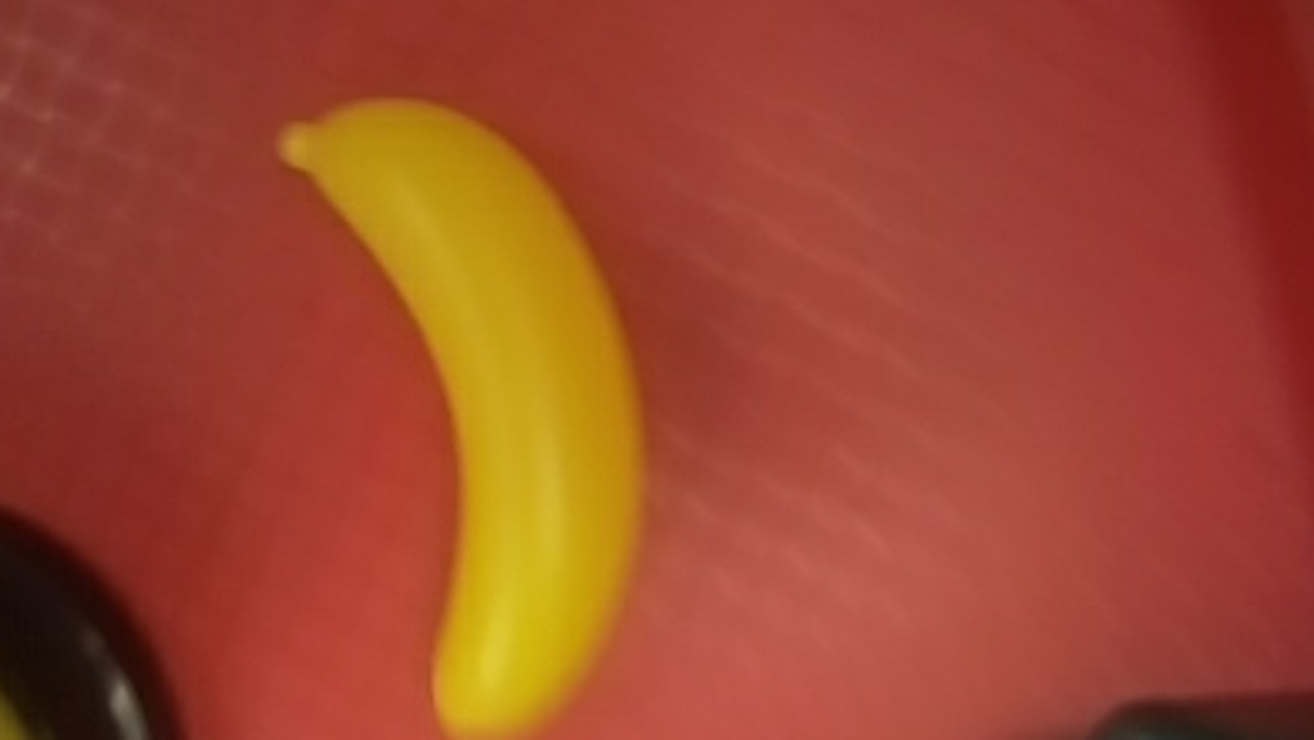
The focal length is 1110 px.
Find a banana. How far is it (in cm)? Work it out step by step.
Position in the image: (495, 277)
Endpoints: (413, 102), (577, 688)
Span in the image = √((577 − 413)² + (688 − 102)²) = 609 px
Actual span ≈ 8.0 cm
Depth = focal length × actual span ÷ span in the image = 1110 × 8.0 ÷ 609 = 14.6 cm
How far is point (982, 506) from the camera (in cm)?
16.3
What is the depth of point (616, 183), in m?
0.16
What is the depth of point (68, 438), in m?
0.16
